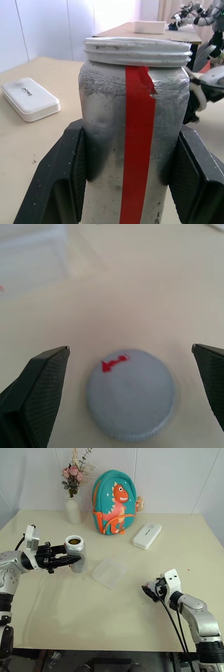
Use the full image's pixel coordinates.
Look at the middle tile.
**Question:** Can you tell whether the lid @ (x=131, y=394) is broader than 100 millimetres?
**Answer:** No

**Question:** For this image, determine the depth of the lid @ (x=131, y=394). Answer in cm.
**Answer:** 10.0

